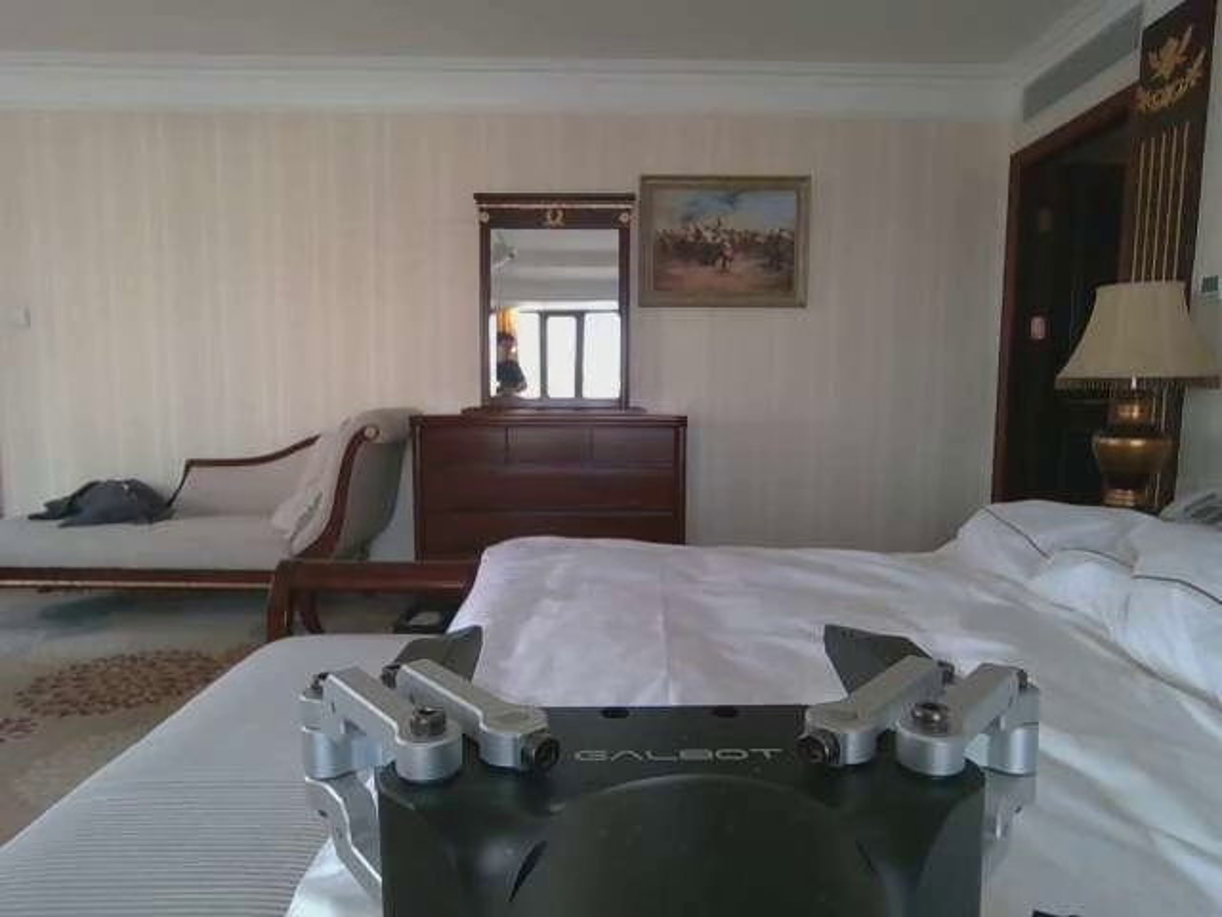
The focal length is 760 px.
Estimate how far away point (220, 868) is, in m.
0.828
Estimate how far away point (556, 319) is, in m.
3.538
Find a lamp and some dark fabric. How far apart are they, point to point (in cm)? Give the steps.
Lamp: pixel (1142, 348), depth ≈ 224.5 cm
Dark fabric: pixel (104, 501), depth ≈ 327.0 cm
Offset in the image plane ≈ 385.9 cm
Depth offset = 327.0 - 224.5 = 102.5 cm
Distance = √(offset in the image plane² + depth offset²) = √(385.9² + 102.5²) = 399.3 cm
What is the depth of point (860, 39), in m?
3.214
